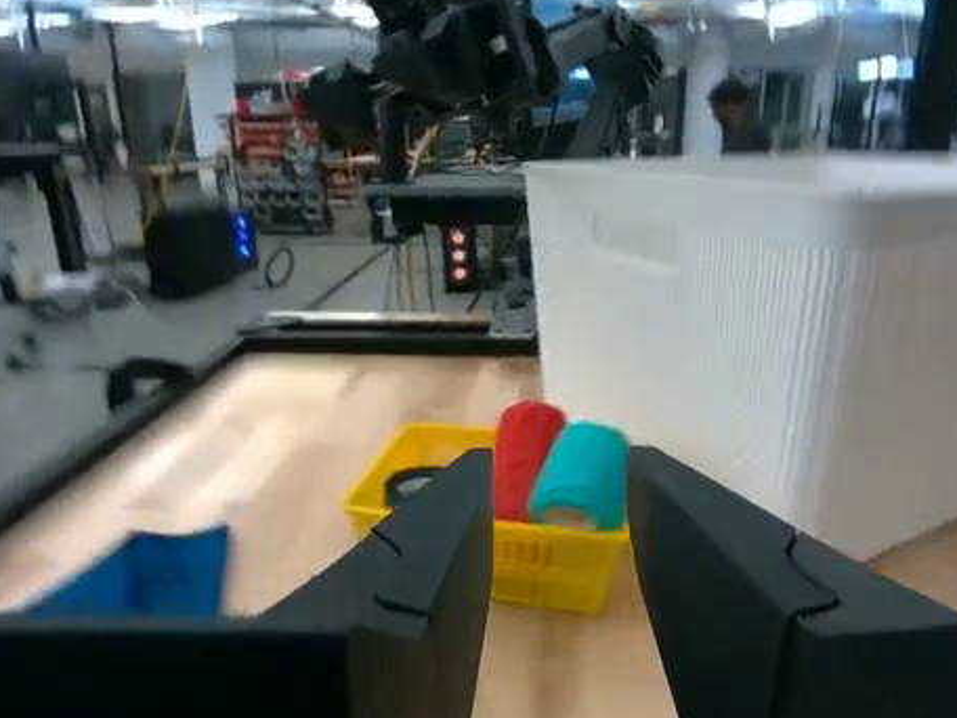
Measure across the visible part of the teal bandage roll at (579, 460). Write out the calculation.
Real size ≈ 5.5 cm
Opposite edges: (576, 525), (582, 423)
Size in the image = √((582 - 576)² + (525 - 423)²) = 102 px
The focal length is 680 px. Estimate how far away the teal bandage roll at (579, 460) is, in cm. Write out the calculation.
Distance from the camera = focal length × real size / size in the image = 680 × 5.5 / 102 = 36.7 cm
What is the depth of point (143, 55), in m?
4.429
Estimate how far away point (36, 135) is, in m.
3.727
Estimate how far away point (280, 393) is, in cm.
69.3
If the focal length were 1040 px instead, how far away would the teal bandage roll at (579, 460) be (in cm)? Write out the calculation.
Distance from the camera = focal length × real size / size in the image = 1040 × 5.5 / 102 = 56.1 cm
